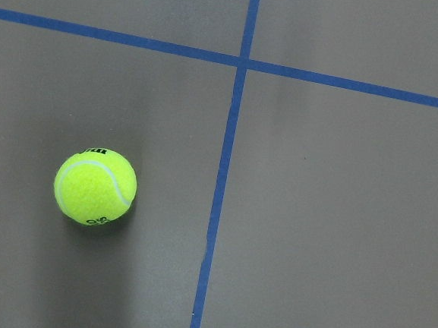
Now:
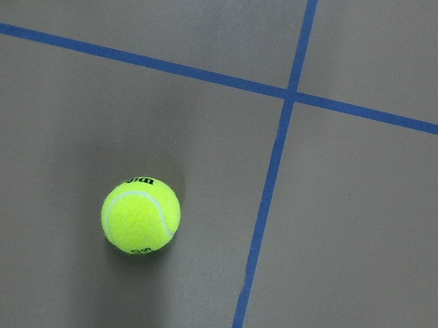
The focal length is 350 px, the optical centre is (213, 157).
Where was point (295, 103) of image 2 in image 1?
[248, 71]
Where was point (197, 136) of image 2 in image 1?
[152, 107]
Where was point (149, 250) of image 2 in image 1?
[105, 219]
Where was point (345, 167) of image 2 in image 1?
[299, 132]
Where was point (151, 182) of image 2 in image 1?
[104, 152]
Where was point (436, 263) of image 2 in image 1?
[389, 221]
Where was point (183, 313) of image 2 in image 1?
[146, 283]
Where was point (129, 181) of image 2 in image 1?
[81, 152]
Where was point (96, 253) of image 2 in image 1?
[55, 229]
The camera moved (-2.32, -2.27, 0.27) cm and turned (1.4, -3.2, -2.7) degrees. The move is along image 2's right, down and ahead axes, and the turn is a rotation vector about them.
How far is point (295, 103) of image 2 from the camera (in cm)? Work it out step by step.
Same point in image 1: (248, 71)
Lens distortion: small
Without the rotation = (248, 71) rotated by (-1.4, 3.2, 2.7) degrees = (271, 82)
Shift in x = 271 − 295 = -24 px
Pixels from centre = 271 − 213 = 58 px
Depth = (focal length × move right − pixels from centre × move ahead) / shift = (350 × (-2.32) − 58 × 0.27) / (-24) = (-812 − 15.66) / (-24) = -827.66 / (-24) = 34.5 cm
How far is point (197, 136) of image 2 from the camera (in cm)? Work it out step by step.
Same point in image 1: (152, 107)
Lens distortion: small
Without the rotation = (152, 107) rotated by (-1.4, 3.2, 2.7) degrees = (174, 114)
Shift in x = 174 − 197 = -23 px
Pixels from centre = 174 − 213 = -39 px
Depth = (focal length × move right − pixels from centre × move ahead) / shift = (350 × (-2.32) − (-39) × 0.27) / (-23) = (-812 − (-10.53)) / (-23) = -801.47 / (-23) = 34.8 cm
